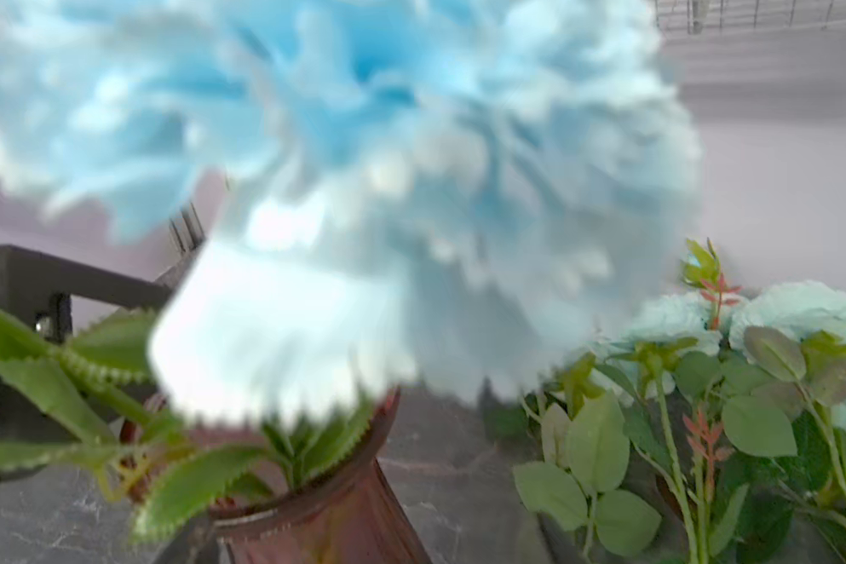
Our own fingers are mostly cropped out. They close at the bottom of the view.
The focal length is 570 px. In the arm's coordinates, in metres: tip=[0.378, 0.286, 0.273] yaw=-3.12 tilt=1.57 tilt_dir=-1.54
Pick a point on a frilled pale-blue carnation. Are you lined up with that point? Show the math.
Frilled pale-blue carnation: pixel (805, 307)
Spot straight below the gripper: (363, 554)
Gap right in the image ≈ 0.226 m
Gap up in the image ≈ 0.218 m
Image right, in the arm's axes = (cos(yaw), sin(yaw)) = (cos(-3.12), sin(-3.12)) = (-1.000, -0.022)
Image up, in the arm's axes = (-sin(yaw), cos(yaw)) = (0.022, -1.000)
Move = gap right * image right + gap up * image up = 0.226 * (-1.000, -0.022) + 0.218 * (0.022, -1.000) = (-0.221, -0.223) m
Target = tip + move = (0.378, 0.286) + (-0.221, -0.223) = (0.157, 0.063) m
Distance to move = sqrt((-0.221)^2 + (-0.223)^2) = 0.314 m
Lined up (within 0.02 m)? 0.314 >= 0.02, so no
